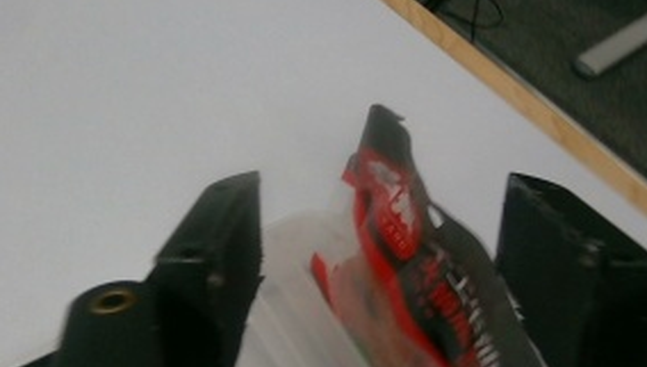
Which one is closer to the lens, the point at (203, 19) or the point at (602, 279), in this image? The point at (602, 279), I think.
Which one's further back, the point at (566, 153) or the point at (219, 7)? The point at (219, 7), it's more distant.
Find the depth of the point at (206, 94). 14.6 inches from the camera.
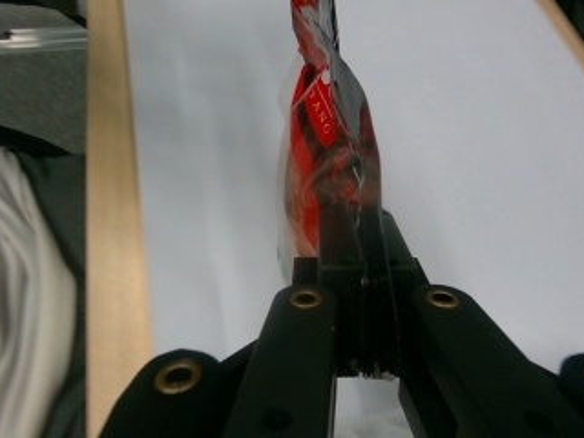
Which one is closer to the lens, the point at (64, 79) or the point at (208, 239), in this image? The point at (208, 239), I think.
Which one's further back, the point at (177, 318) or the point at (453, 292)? The point at (177, 318), it's more distant.
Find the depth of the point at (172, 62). 16.3 inches from the camera.
